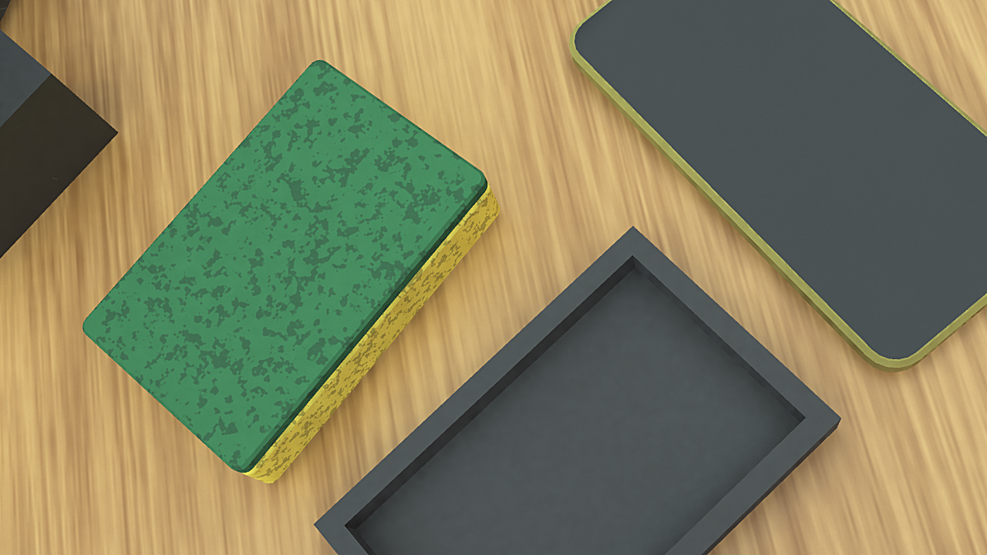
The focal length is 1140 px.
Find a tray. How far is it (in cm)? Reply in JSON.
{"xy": [595, 431], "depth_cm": 33.0}
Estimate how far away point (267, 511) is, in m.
0.345
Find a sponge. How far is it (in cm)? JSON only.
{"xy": [293, 270], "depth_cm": 33.9}
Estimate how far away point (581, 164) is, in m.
0.362
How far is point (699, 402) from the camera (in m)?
0.327
